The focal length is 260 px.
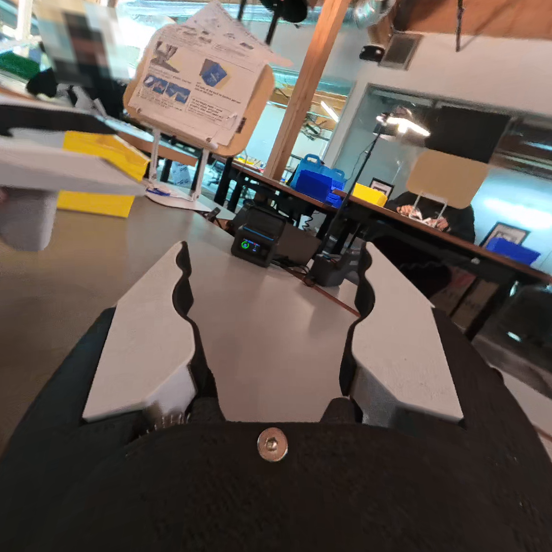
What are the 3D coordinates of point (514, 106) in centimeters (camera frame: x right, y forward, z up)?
(259.4, 276.3, 185.8)

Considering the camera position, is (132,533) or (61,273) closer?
(132,533)

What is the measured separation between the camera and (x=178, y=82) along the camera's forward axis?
23.71 inches

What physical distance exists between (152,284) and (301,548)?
0.086 metres

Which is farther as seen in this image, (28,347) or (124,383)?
(28,347)

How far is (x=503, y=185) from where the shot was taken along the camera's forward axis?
2.951 meters

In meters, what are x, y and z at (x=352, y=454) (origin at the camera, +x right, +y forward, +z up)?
(0.014, 0.051, -0.033)

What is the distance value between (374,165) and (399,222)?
2.531 meters

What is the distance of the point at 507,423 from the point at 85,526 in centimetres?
8.2

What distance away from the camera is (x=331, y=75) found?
3750mm

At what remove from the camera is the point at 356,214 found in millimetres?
1683

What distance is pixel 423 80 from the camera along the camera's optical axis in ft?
10.427

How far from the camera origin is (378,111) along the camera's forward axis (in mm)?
3620

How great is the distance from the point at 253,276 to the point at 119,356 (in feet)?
1.137

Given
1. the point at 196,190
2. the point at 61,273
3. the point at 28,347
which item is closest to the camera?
the point at 28,347

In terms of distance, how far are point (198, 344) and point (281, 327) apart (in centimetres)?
24.2

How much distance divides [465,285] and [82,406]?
3.847 m

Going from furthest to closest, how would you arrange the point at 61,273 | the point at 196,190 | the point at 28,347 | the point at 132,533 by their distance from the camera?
the point at 196,190, the point at 61,273, the point at 28,347, the point at 132,533

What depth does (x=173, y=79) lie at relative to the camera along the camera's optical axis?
0.604 metres

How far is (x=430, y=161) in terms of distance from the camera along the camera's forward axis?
1.404 m

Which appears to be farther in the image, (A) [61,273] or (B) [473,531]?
(A) [61,273]

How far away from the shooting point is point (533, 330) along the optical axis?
9.876 ft

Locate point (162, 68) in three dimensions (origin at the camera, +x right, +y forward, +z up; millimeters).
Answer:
(-276, 605, 504)
